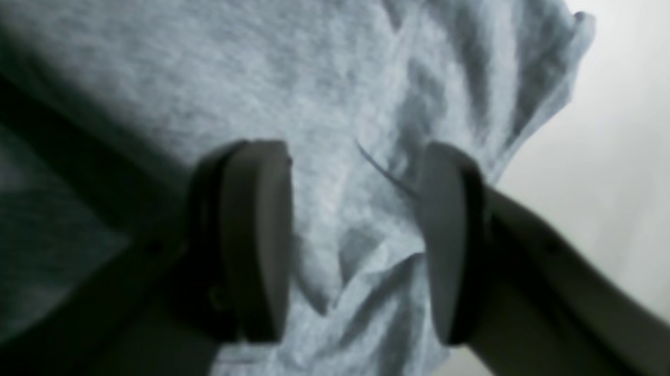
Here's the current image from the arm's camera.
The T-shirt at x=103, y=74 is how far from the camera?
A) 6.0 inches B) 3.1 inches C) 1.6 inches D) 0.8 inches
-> A
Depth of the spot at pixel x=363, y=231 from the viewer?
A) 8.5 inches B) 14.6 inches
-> A
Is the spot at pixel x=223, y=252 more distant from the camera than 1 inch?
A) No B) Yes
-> B
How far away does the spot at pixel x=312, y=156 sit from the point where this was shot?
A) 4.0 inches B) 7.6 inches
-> B
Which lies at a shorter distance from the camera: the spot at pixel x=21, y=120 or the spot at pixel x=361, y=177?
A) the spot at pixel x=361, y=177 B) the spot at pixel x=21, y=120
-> B
